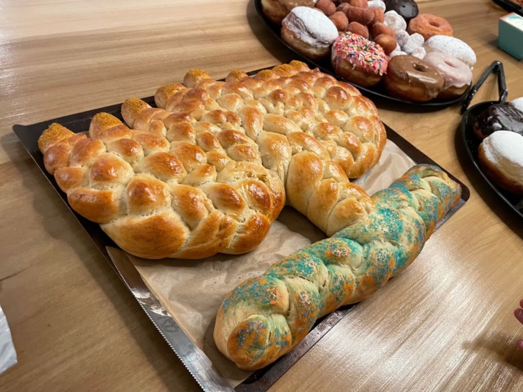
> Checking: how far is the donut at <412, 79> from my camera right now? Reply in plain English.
The z-distance from the camera to the donut at <412, 79> is 32.6 inches.
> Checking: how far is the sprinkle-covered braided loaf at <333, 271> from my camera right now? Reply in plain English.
The z-distance from the camera to the sprinkle-covered braided loaf at <333, 271> is 20.7 inches.
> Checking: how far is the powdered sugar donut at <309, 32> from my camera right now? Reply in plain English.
The z-distance from the camera to the powdered sugar donut at <309, 32> is 32.8 inches.
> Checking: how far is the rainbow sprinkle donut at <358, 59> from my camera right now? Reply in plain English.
The z-distance from the camera to the rainbow sprinkle donut at <358, 59> is 31.9 inches.
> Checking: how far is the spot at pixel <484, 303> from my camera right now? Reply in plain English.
The z-distance from the camera to the spot at pixel <484, 303> is 24.3 inches.
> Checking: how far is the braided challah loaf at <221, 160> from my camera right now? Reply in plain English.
The z-distance from the camera to the braided challah loaf at <221, 160> is 22.0 inches.
